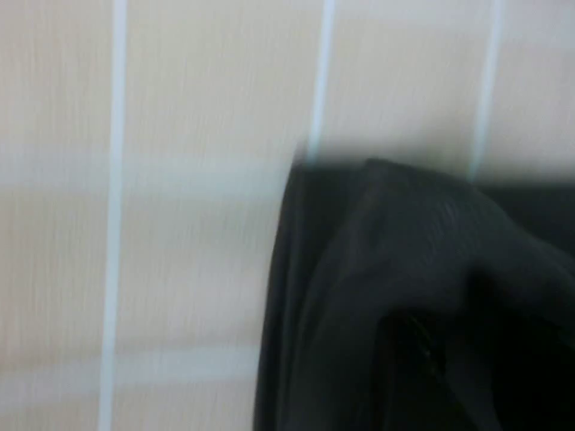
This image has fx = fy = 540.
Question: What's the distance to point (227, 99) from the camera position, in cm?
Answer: Estimated at 12.9 cm.

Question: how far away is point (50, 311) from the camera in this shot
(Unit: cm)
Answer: I'd estimate 11.6 cm.

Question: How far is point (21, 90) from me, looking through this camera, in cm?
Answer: About 11.1 cm from the camera.

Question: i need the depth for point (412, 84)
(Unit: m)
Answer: 0.149 m or so.

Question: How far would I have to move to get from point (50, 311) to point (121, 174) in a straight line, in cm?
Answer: That's roughly 3.4 cm.

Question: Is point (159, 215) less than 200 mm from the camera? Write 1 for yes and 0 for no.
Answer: 1

